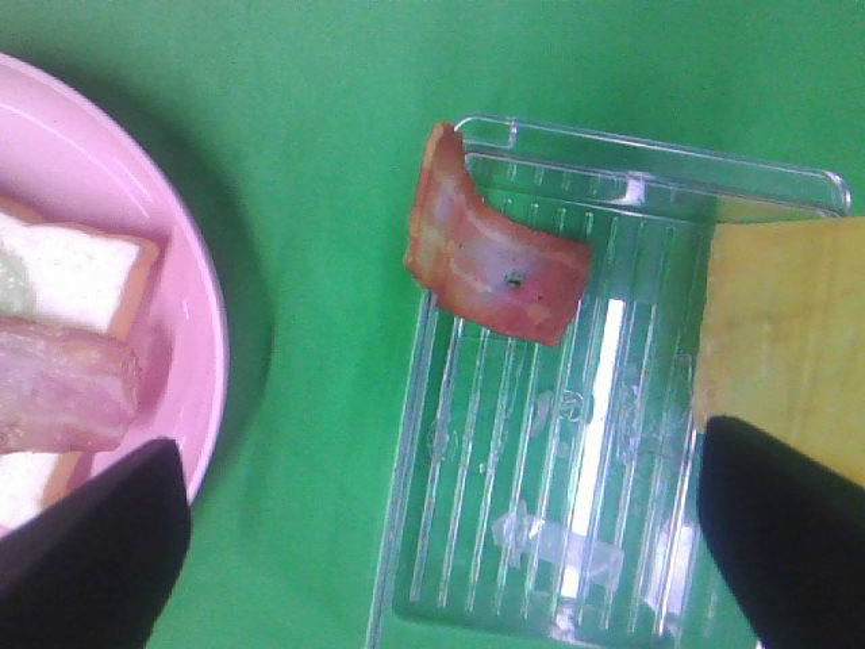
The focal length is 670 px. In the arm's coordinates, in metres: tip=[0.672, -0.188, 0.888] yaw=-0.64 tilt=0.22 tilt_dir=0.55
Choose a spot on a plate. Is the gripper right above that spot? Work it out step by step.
Plate: pixel (70, 162)
Spot straight below the gripper: (393, 319)
Error right in the picture ~ -0.114 m
Error up in the picture ~ 0.058 m
Picture right, in the arm's axes = (cos(yaw), sin(yaw)) = (cos(-0.64), sin(-0.64)) = (0.802, -0.597)
Picture up, in the arm's axes = (-sin(yaw), cos(yaw)) = (0.597, 0.802)
Move = error right * picture right + error up * picture up = -0.114 * (0.802, -0.597) + 0.058 * (0.597, 0.802) = (-0.057, 0.115) m
Goal = tip + move = (0.672, -0.188) + (-0.057, 0.115) = (0.615, -0.073) m
Length of the move = sqrt((-0.057)**2 + 0.115**2) = 0.128 m
Lined up (within 0.02 m)? 0.128 >= 0.02, so no
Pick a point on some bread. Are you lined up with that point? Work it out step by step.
Bread: pixel (88, 273)
Spot straight below the gripper: (393, 319)
Error right in the picture ~ -0.105 m
Error up in the picture ~ 0.020 m
Picture right, in the arm's axes = (cos(yaw), sin(yaw)) = (cos(-0.64), sin(-0.64)) = (0.802, -0.597)
Picture up, in the arm's axes = (-sin(yaw), cos(yaw)) = (0.597, 0.802)
Move = error right * picture right + error up * picture up = -0.105 * (0.802, -0.597) + 0.020 * (0.597, 0.802) = (-0.072, 0.079) m
Goal = tip + move = (0.672, -0.188) + (-0.072, 0.079) = (0.600, -0.109) m
Length of the move = sqrt((-0.072)**2 + 0.079**2) = 0.107 m
Lined up (within 0.02 m)? 0.107 >= 0.02, so no
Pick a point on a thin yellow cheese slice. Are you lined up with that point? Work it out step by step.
Thin yellow cheese slice: pixel (781, 334)
Spot straight below the gripper: (393, 319)
Error right in the picture ~ 0.130 m
Error up in the picture ~ 0.002 m
Picture right, in the arm's axes = (cos(yaw), sin(yaw)) = (cos(-0.64), sin(-0.64)) = (0.802, -0.597)
Picture up, in the arm's axes = (-sin(yaw), cos(yaw)) = (0.597, 0.802)
Move = error right * picture right + error up * picture up = 0.130 * (0.802, -0.597) + 0.002 * (0.597, 0.802) = (0.105, -0.076) m
Goal = tip + move = (0.672, -0.188) + (0.105, -0.076) = (0.777, -0.264) m
Length of the move = sqrt(0.105**2 + (-0.076)**2) = 0.130 m
Lined up (within 0.02 m)? 0.130 >= 0.02, so no
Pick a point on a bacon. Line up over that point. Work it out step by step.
Bacon: pixel (68, 379)
Spot straight below the gripper: (393, 319)
Error right in the picture ~ -0.110 m
Error up in the picture ~ -0.015 m
Picture right, in the arm's axes = (cos(yaw), sin(yaw)) = (cos(-0.64), sin(-0.64)) = (0.802, -0.597)
Picture up, in the arm's axes = (-sin(yaw), cos(yaw)) = (0.597, 0.802)
Move = error right * picture right + error up * picture up = -0.110 * (0.802, -0.597) + (-0.015) * (0.597, 0.802) = (-0.097, 0.054) m
Goal = tip + move = (0.672, -0.188) + (-0.097, 0.054) = (0.575, -0.134) m
Length of the move = sqrt((-0.097)**2 + 0.054**2) = 0.111 m
Lined up already (within 0.02 m)? 0.111 >= 0.02, so no
